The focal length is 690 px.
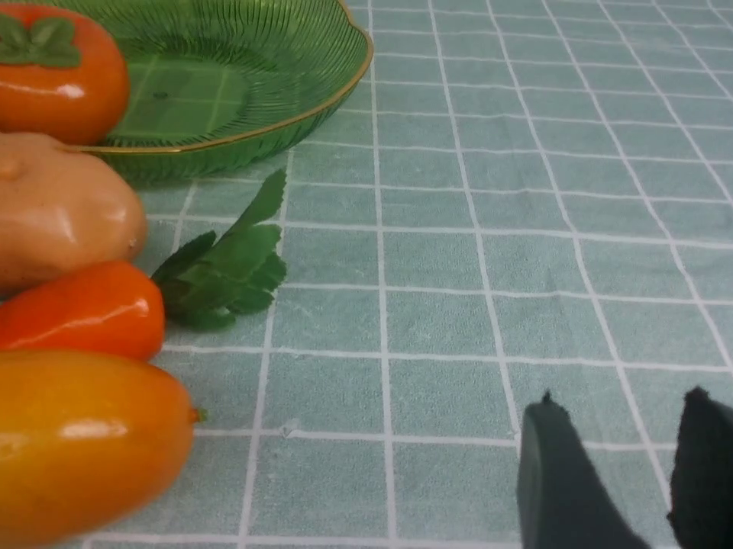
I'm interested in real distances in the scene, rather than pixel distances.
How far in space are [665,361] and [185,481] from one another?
19.3 centimetres

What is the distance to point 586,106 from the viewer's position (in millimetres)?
441

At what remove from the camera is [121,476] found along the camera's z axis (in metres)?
0.198

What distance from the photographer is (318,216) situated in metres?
0.346

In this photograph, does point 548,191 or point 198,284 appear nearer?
point 198,284

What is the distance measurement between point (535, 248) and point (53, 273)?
21.4 cm

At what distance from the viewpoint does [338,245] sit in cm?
33.0

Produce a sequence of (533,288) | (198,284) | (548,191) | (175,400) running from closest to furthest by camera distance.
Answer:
1. (175,400)
2. (198,284)
3. (533,288)
4. (548,191)

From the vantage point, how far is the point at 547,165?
0.389 m

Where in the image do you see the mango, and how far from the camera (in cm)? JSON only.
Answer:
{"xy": [3, 441], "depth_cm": 18.6}

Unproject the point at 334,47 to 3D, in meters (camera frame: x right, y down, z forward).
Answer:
(-0.020, -0.139, 0.427)

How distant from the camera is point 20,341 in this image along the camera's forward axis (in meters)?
0.238

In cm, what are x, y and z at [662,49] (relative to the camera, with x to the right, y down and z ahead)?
(21.3, -16.3, 50.9)

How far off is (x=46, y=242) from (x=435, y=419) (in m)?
0.163

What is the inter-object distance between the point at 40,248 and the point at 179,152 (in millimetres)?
86

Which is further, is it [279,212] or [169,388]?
[279,212]

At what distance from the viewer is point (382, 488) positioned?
23.6cm

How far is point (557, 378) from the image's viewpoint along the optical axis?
10.86 inches
